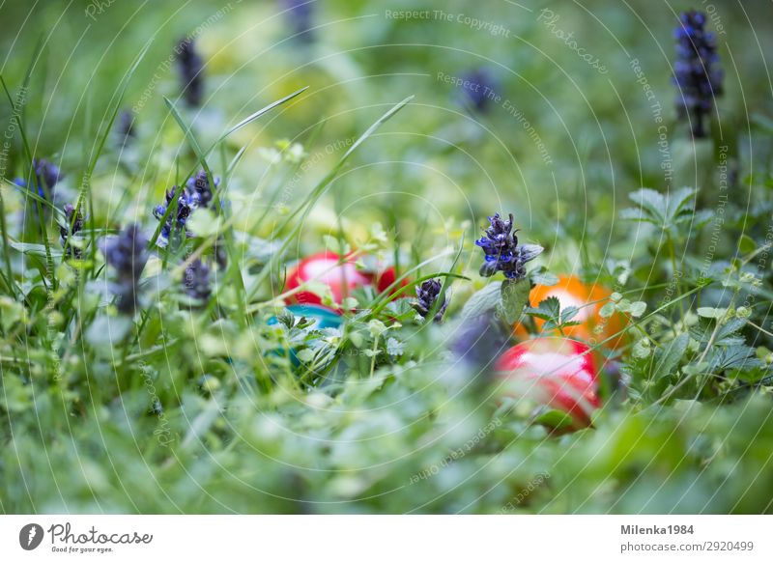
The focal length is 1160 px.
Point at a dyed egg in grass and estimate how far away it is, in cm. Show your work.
Pixel: (585, 310)
Endpoints: (534, 287), (624, 333)
Span in the image = √((624 − 534)² + (333 − 287)²) = 101 px
True span ≈ 4.9 cm
Distance from the camera = focal length × true span ÷ span in the image = 1160 × 4.9 ÷ 101 = 56.3 cm
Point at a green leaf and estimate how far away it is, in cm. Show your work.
Pixel: (671, 355)
Endpoints: (655, 376), (686, 334)
Span in the image = √((686 − 655)² + (376 − 334)²) = 52 px
True span ≈ 2.3 cm
Distance from the camera = focal length × true span ÷ span in the image = 1160 × 2.3 ÷ 52 = 51.3 cm
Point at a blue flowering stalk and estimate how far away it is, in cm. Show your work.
Pixel: (696, 70)
Endpoints: (693, 11), (699, 137)
Span in the image = √((699 − 693)² + (137 − 11)²) = 126 px
True span ≈ 7.1 cm
Distance from the camera = focal length × true span ÷ span in the image = 1160 × 7.1 ÷ 126 = 65.4 cm
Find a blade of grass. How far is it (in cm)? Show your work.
Pixel: (100, 152)
Endpoints: (63, 258), (146, 43)
Span in the image = √((146 − 63)² + (258 − 43)²) = 230 px
True span ≈ 10.6 cm
Distance from the camera = focal length × true span ÷ span in the image = 1160 × 10.6 ÷ 230 = 53.5 cm
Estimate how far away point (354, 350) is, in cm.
52.2
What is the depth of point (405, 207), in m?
0.758
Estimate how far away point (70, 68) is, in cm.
85.6
